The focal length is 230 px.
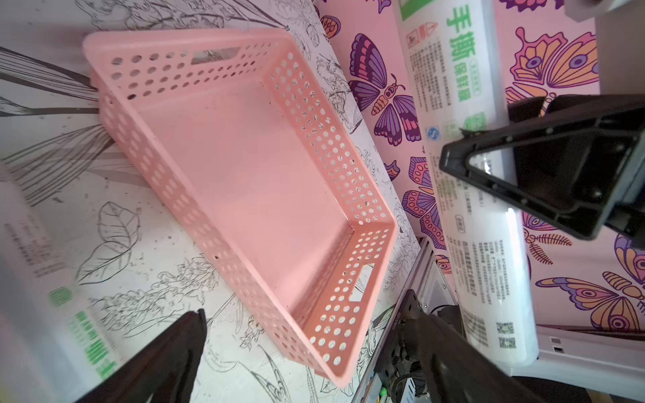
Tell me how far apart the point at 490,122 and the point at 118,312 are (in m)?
0.30

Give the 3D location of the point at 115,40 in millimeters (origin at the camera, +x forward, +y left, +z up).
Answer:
(159, 138, 104)

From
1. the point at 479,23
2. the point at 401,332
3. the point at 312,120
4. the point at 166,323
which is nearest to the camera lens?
the point at 479,23

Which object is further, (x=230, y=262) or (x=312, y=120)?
(x=312, y=120)

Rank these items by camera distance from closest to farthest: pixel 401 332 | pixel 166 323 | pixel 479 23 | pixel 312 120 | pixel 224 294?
pixel 479 23
pixel 166 323
pixel 224 294
pixel 312 120
pixel 401 332

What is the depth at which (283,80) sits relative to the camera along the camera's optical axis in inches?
13.57

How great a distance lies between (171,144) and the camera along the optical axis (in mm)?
246

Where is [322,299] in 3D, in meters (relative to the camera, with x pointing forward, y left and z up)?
(0.318, -0.015, -0.135)

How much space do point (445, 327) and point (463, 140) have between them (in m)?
0.10

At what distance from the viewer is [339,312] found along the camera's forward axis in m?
0.29

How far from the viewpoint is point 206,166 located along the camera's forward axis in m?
0.27

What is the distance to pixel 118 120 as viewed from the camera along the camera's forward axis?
18.5 centimetres

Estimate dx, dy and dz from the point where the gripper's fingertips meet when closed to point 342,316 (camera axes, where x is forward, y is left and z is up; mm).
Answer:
(187, -39, -89)

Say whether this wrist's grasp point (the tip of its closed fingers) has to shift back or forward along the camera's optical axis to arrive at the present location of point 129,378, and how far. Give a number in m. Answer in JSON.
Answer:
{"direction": "back", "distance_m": 0.039}

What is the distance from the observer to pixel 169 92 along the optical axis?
0.24 meters

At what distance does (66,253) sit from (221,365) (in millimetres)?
160

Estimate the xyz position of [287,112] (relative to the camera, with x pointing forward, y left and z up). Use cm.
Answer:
(37.5, 3.9, 13.2)

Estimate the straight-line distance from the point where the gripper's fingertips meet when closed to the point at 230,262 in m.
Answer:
0.14

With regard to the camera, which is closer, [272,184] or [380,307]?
[272,184]

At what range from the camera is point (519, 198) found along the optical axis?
0.13 m

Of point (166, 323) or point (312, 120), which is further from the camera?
point (312, 120)

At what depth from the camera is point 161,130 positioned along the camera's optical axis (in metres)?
0.24

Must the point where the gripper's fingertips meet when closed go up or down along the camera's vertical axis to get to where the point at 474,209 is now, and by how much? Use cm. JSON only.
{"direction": "up", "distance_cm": 4.4}

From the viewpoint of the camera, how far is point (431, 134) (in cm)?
14.9

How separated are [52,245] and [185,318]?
172 millimetres

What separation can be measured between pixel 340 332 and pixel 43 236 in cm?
27.8

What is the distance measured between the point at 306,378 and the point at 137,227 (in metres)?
0.25
